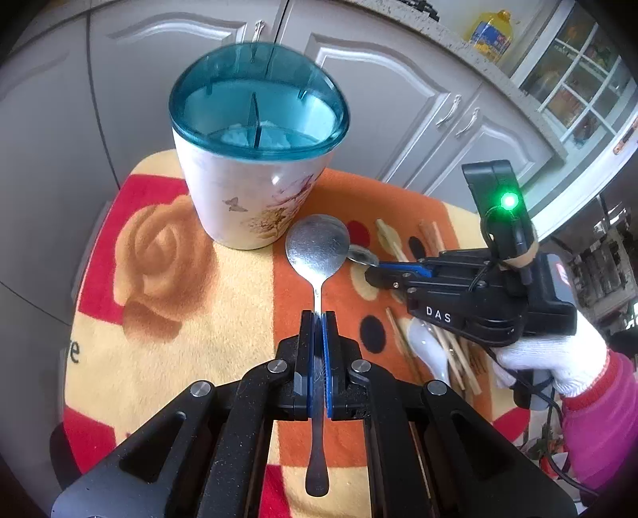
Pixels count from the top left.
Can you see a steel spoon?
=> Yes
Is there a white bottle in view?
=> No
